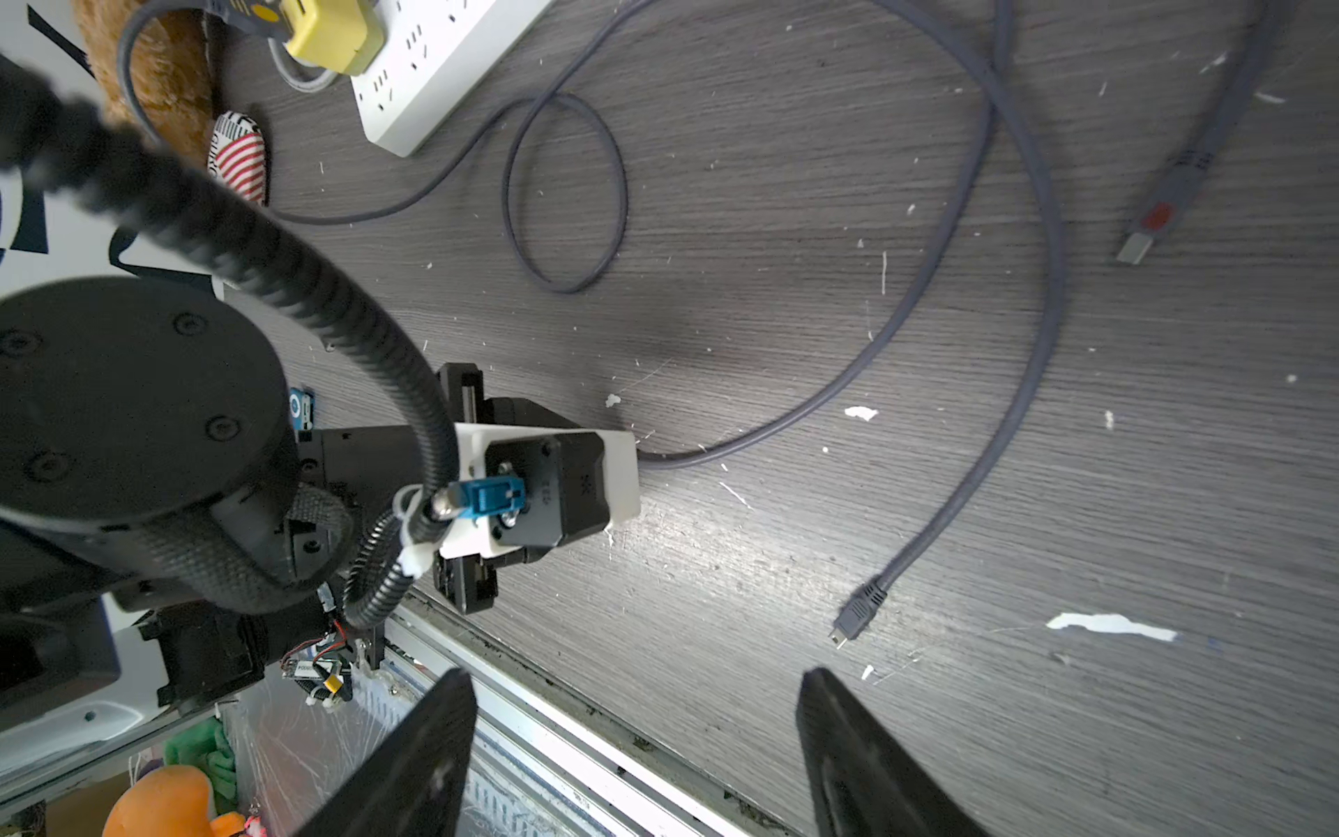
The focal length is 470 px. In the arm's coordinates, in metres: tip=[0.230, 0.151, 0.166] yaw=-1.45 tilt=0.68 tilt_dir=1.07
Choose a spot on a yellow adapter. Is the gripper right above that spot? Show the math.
Yellow adapter: pixel (337, 39)
Spot straight below the gripper: (826, 512)
Offset right in the image: about -0.284 m
Offset up in the image: about 0.255 m
Image right, in the arm's axes = (cos(yaw), sin(yaw)) = (cos(-1.45), sin(-1.45)) = (0.121, -0.993)
Image up, in the arm's axes = (-sin(yaw), cos(yaw)) = (0.993, 0.121)
Move = offset right * image right + offset up * image up = -0.284 * (0.121, -0.993) + 0.255 * (0.993, 0.121) = (0.219, 0.313) m
New position = tip + move = (0.230, 0.151) + (0.219, 0.313) = (0.449, 0.464) m
Distance to move = sqrt(0.219^2 + 0.313^2) = 0.382 m
Lined up (within 0.02 m)? 0.382 >= 0.02, so no
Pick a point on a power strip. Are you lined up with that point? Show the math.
Power strip: pixel (448, 39)
Spot straight below the gripper: (826, 512)
Offset right in the image: about -0.217 m
Offset up in the image: about 0.250 m
Image right, in the arm's axes = (cos(yaw), sin(yaw)) = (cos(-1.45), sin(-1.45)) = (0.121, -0.993)
Image up, in the arm's axes = (-sin(yaw), cos(yaw)) = (0.993, 0.121)
Move = offset right * image right + offset up * image up = -0.217 * (0.121, -0.993) + 0.250 * (0.993, 0.121) = (0.222, 0.246) m
New position = tip + move = (0.230, 0.151) + (0.222, 0.246) = (0.452, 0.397) m
Distance to move = sqrt(0.222^2 + 0.246^2) = 0.331 m
Lined up (within 0.02 m)? 0.331 >= 0.02, so no
